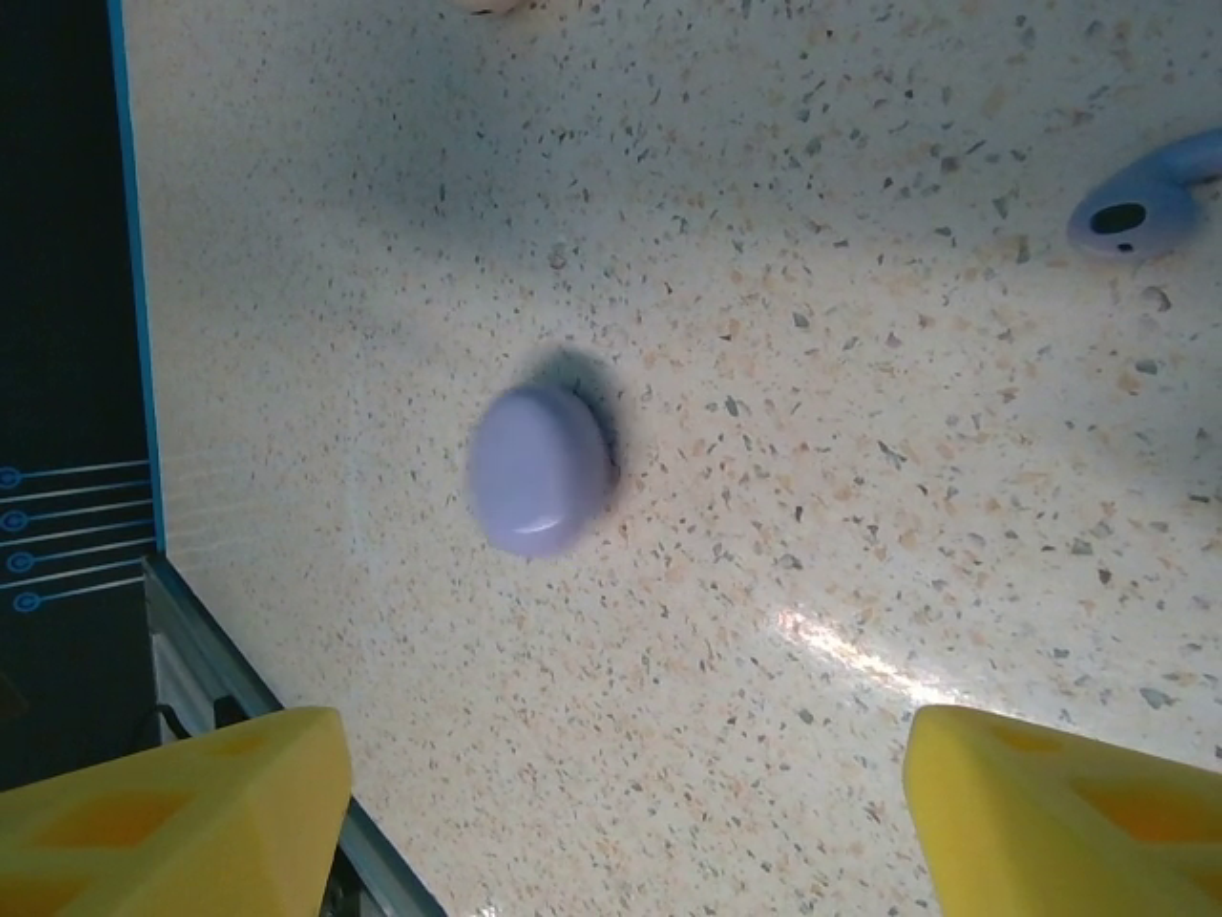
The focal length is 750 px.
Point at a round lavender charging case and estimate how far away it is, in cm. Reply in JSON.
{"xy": [541, 469], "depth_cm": 20.3}
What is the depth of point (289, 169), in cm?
33.3
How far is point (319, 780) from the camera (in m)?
0.086
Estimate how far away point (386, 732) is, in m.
0.343
